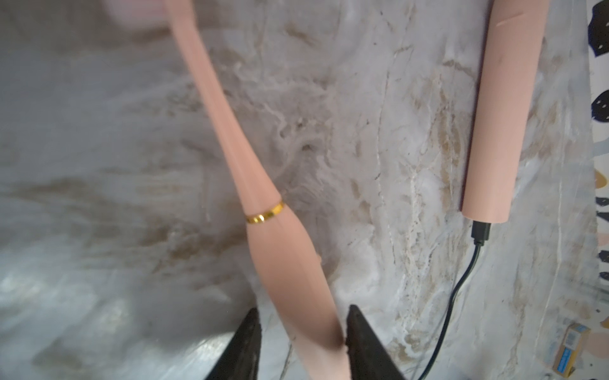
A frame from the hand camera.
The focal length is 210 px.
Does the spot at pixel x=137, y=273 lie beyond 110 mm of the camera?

No

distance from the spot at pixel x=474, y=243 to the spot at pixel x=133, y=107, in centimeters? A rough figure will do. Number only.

21

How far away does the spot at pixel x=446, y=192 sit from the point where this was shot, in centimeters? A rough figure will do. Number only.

14

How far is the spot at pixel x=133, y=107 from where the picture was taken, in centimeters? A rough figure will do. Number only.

6

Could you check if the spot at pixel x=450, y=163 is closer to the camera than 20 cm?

Yes

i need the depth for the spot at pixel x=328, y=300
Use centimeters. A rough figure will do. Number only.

8

